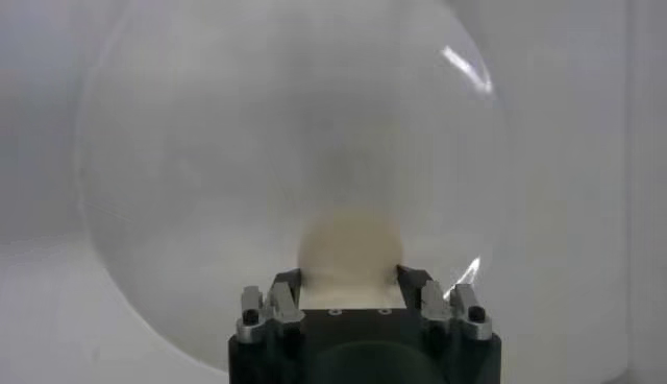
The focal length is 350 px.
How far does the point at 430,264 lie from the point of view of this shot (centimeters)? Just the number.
30.5
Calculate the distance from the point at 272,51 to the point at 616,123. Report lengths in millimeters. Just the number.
358
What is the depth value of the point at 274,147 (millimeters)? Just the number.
260
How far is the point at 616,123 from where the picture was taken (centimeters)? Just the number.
36.0
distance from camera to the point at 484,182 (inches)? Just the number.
12.3
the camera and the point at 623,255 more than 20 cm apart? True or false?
True
